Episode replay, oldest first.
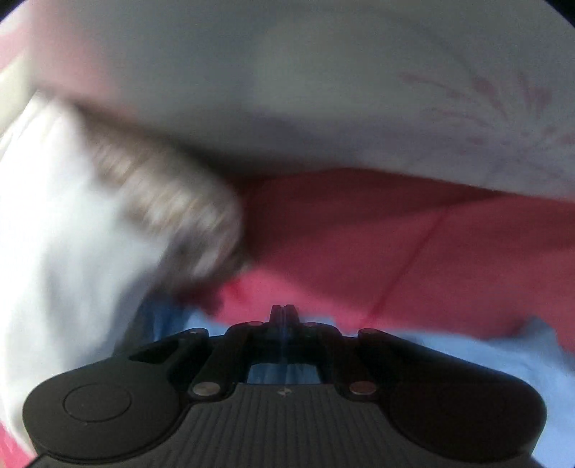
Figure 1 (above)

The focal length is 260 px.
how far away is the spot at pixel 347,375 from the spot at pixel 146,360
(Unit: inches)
Around 2.3 in
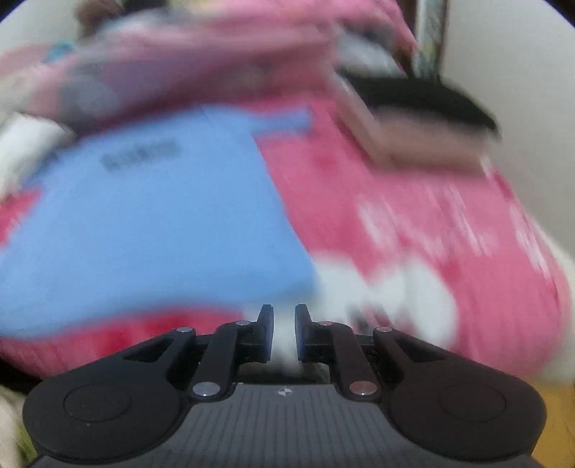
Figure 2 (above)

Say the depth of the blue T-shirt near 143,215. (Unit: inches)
Around 12.9 in
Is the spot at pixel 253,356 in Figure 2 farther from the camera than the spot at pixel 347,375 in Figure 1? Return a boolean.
True
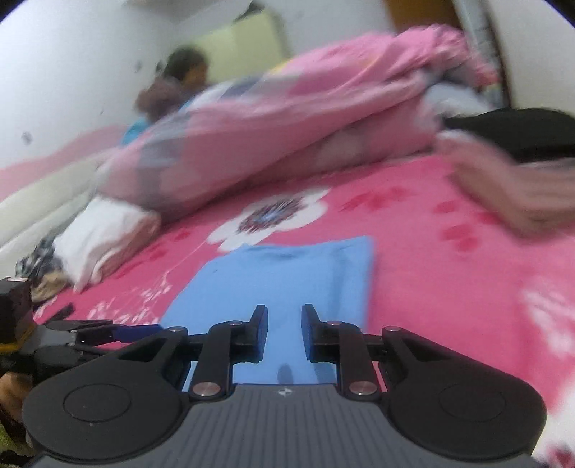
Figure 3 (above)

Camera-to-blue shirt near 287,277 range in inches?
Around 11.2 in
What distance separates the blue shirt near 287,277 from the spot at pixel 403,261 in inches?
Around 5.0 in
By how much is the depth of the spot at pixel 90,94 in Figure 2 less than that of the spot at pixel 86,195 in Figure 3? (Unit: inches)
27.7 in
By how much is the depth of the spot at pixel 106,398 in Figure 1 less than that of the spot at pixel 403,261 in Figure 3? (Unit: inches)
9.0 in
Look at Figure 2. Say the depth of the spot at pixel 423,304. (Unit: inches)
Around 8.7 in
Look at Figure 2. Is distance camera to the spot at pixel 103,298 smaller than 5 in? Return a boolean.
False
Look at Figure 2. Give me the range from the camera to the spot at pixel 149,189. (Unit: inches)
Around 14.7 in
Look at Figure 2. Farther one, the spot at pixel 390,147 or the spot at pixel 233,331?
The spot at pixel 390,147
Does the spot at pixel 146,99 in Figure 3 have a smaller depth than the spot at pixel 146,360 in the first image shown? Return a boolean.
False
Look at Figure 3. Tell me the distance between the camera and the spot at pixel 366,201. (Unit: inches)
Around 17.9 in
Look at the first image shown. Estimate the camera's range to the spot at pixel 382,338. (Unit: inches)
Around 3.2 in
